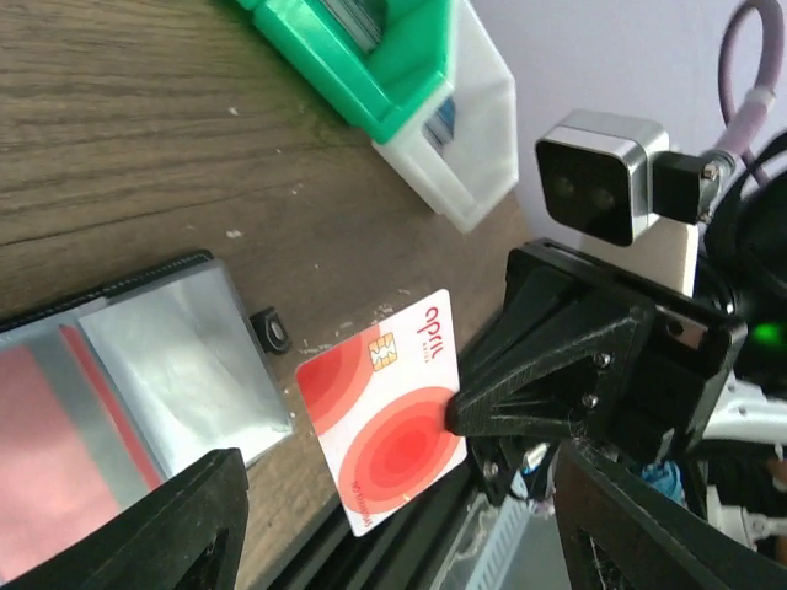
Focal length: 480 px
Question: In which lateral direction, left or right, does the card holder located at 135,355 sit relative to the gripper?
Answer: Left for the card holder located at 135,355.

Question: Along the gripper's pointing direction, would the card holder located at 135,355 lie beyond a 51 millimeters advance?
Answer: yes

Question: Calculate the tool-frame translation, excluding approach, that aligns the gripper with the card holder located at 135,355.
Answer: Shift 107 millimeters left and 31 millimeters down.

